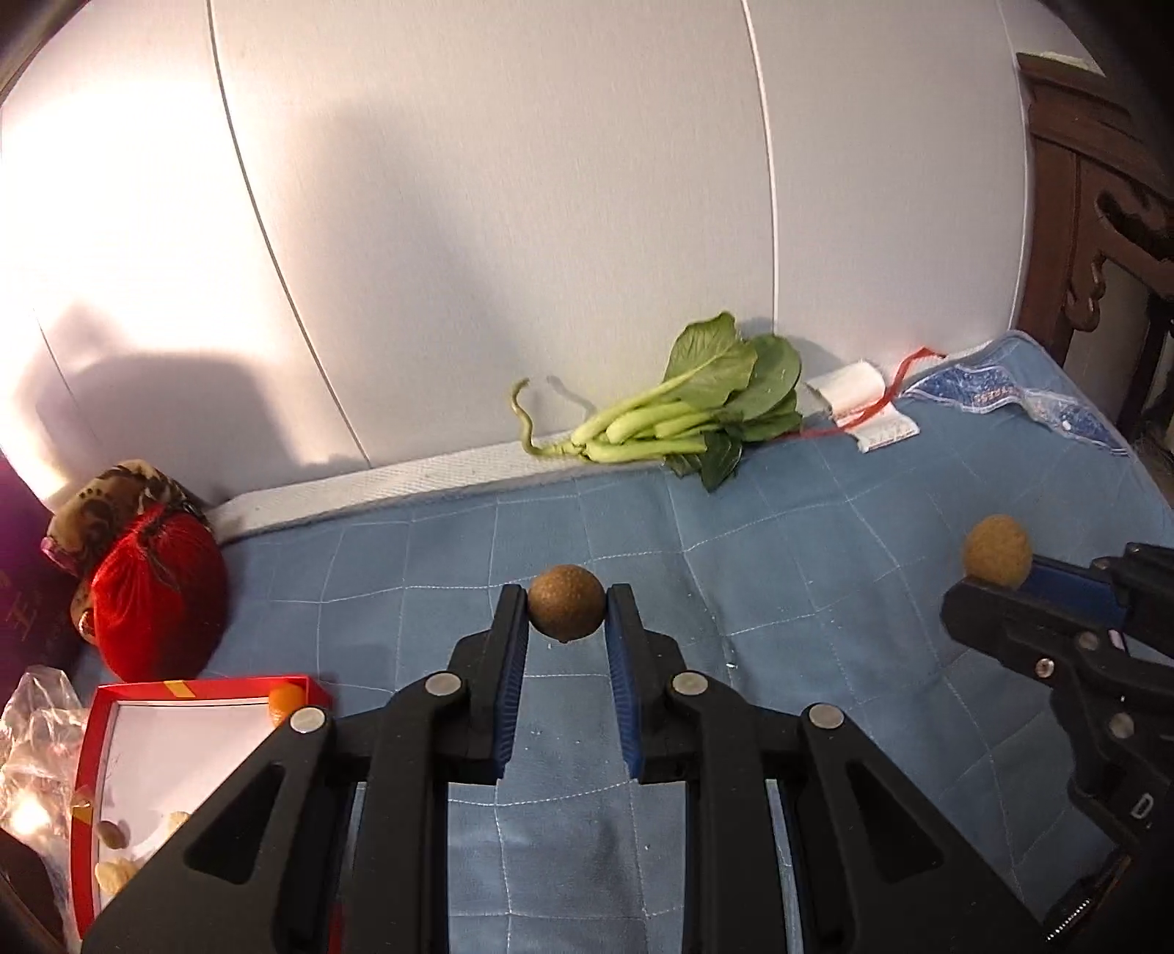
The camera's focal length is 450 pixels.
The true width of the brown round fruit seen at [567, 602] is 21mm.
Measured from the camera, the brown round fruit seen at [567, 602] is 112mm away.
